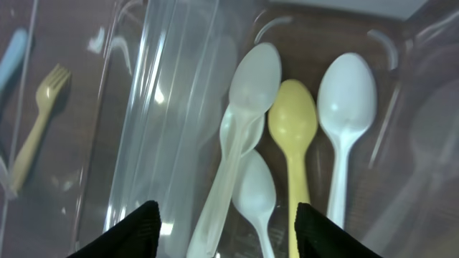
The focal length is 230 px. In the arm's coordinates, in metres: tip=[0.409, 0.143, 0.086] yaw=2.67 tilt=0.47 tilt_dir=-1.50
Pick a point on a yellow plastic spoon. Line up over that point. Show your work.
Yellow plastic spoon: pixel (292, 117)
Going straight down, the gripper lands at: (258, 169)
Gap right in the picture ≈ 0.025 m
Gap up in the picture ≈ 0.041 m
Picture right, in the arm's axes = (cos(yaw), sin(yaw)) = (cos(2.67), sin(2.67)) = (-0.891, 0.454)
Picture up, in the arm's axes = (-sin(yaw), cos(yaw)) = (-0.454, -0.891)
Move = gap right × picture right + gap up × picture up = 0.025 × (-0.891, 0.454) + 0.041 × (-0.454, -0.891) = (-0.041, -0.025) m
Target = tip + move = (0.409, 0.143) + (-0.041, -0.025) = (0.368, 0.118) m
Length of the move = √((-0.041)² + (-0.025)²) = 0.048 m
Already lined up (within 0.02 m)? 0.048 ≥ 0.02, so no
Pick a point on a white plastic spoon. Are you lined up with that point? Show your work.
White plastic spoon: pixel (254, 193)
Going straight down, the gripper lands at: (258, 169)
Gap right in the picture ≈ -0.003 m
Gap up in the picture ≈ -0.020 m
Picture right, in the arm's axes = (cos(yaw), sin(yaw)) = (cos(2.67), sin(2.67)) = (-0.891, 0.454)
Picture up, in the arm's axes = (-sin(yaw), cos(yaw)) = (-0.454, -0.891)
Move = gap right × picture right + gap up × picture up = -0.003 × (-0.891, 0.454) + (-0.020) × (-0.454, -0.891) = (0.012, 0.016) m
Target = tip + move = (0.409, 0.143) + (0.012, 0.016) = (0.421, 0.159) m
Length of the move = √(0.012² + 0.016²) = 0.02000 m
Lined up (within 0.02 m)? 0.02000 ≥ 0.02, so no
